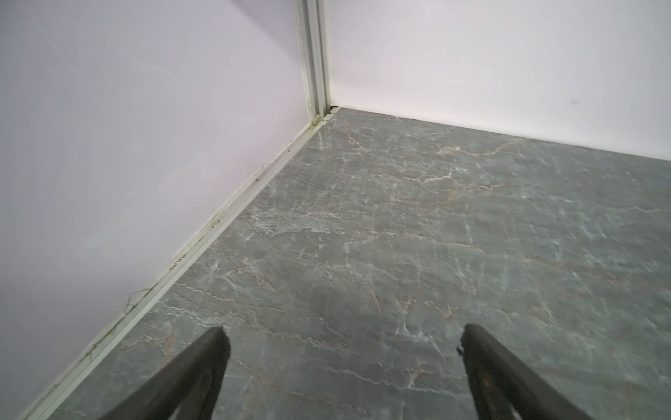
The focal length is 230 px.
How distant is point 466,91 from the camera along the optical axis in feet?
1.22

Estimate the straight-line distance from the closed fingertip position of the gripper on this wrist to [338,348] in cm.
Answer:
9.8

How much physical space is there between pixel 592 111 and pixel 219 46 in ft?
1.60

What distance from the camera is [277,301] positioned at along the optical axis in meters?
0.21

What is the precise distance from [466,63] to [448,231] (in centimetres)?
25.8

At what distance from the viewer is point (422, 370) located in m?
0.17

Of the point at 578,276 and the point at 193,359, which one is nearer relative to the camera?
the point at 193,359

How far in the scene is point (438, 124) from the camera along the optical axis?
0.39 meters

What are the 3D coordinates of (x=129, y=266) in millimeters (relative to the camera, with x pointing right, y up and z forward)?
(-207, -55, 231)

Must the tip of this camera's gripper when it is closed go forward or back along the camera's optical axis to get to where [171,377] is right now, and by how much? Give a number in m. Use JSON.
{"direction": "back", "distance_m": 0.027}

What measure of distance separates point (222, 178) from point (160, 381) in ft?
0.91

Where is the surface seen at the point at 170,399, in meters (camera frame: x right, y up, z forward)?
(-0.047, -0.050, 0.066)

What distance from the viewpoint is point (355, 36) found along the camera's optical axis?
15.40 inches

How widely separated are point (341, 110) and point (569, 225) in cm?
35.9

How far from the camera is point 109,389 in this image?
0.17 meters

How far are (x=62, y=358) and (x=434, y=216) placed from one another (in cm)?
35.2

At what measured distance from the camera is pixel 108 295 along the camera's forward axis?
21.9 cm

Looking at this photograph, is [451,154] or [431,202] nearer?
[431,202]

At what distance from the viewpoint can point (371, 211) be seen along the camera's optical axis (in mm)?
269

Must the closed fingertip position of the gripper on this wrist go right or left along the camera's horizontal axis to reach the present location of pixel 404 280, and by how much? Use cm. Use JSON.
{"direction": "right", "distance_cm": 5.9}

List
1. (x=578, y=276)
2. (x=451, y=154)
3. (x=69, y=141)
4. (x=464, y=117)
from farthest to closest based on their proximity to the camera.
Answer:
(x=464, y=117)
(x=451, y=154)
(x=578, y=276)
(x=69, y=141)

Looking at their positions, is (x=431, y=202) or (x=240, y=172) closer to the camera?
(x=431, y=202)

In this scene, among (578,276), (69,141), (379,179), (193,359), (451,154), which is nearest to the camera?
(193,359)

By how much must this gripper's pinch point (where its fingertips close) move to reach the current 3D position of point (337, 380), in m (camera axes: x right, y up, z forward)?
(-0.001, -0.063, 0.071)

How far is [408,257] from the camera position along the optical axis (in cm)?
22.6

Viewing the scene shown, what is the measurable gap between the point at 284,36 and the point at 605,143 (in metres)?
0.48

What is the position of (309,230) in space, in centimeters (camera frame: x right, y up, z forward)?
(-3.2, -2.4, 25.6)
